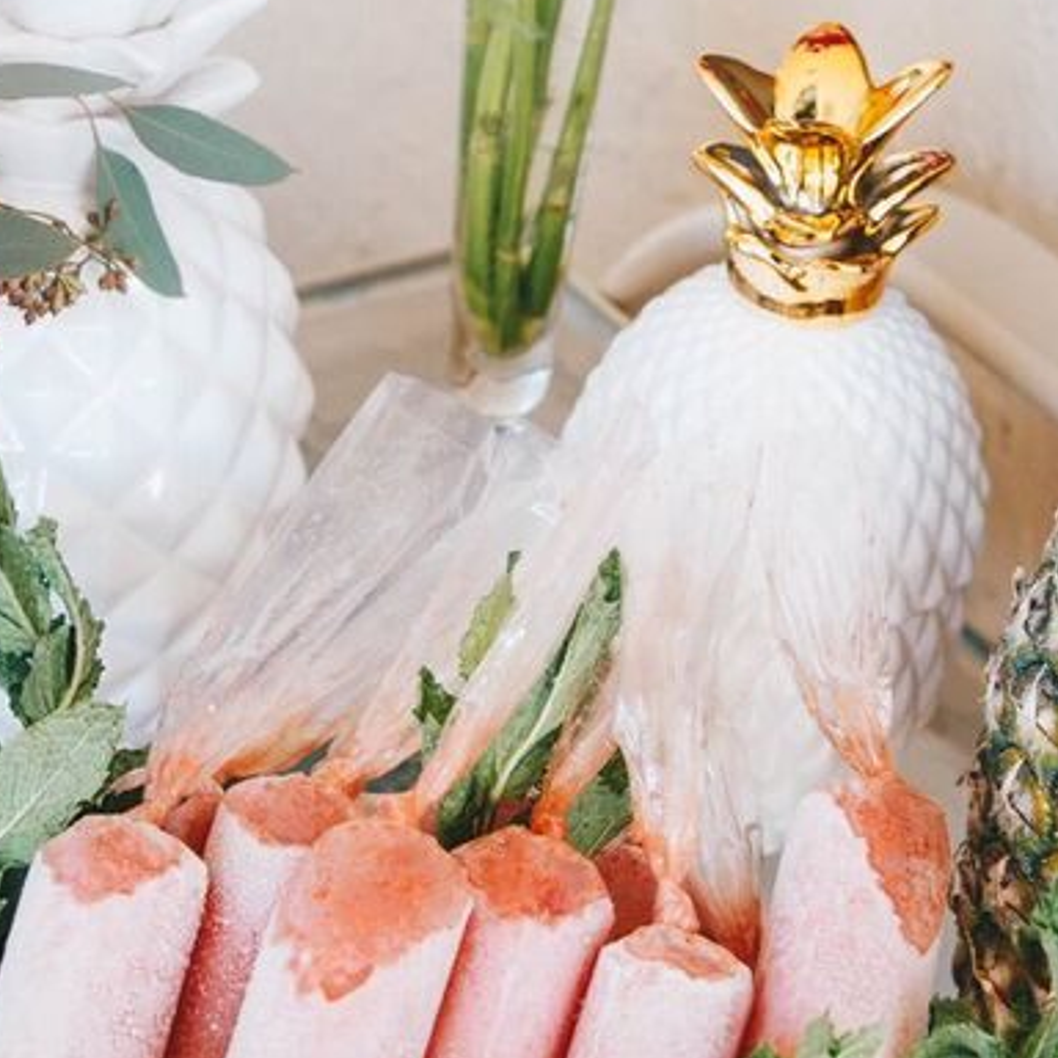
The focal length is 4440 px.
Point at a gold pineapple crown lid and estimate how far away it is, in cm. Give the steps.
Position in the image: (819, 174)
Opposite edges: (814, 318), (827, 26)
Span in pixels = √((827 - 814)² + (318 - 26)²) = 292 px
Physical span ≈ 6.7 cm
Depth = focal length × physical span / span in pixels = 4440 × 6.7 / 292 = 101.9 cm
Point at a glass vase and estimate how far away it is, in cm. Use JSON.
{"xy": [533, 64], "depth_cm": 108.2}
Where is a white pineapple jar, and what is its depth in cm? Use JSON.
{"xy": [117, 354], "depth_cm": 100.4}
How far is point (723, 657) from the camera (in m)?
0.970
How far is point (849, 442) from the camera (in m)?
1.015
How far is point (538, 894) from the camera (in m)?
0.865
